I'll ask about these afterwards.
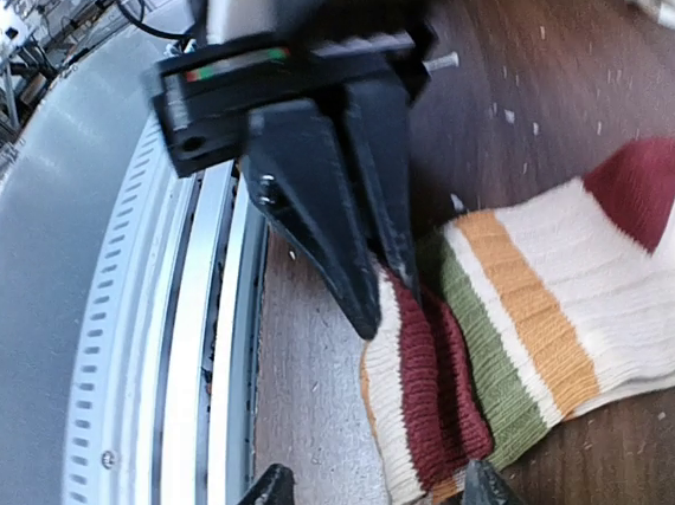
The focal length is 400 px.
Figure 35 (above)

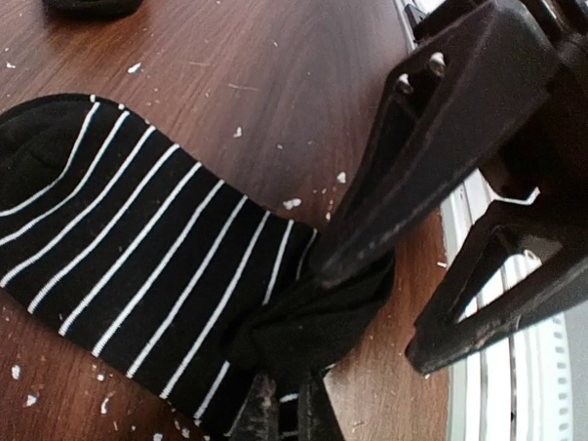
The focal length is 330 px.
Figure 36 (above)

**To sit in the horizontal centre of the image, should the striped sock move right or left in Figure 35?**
Left

